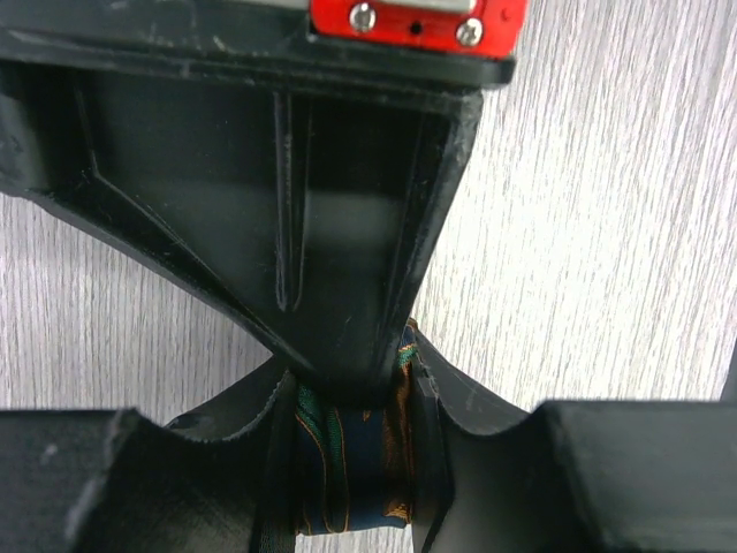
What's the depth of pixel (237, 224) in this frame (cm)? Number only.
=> 7.8
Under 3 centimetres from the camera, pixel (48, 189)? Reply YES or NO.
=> NO
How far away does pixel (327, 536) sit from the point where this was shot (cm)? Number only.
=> 16.3
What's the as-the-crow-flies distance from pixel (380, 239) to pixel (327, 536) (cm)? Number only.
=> 13.2
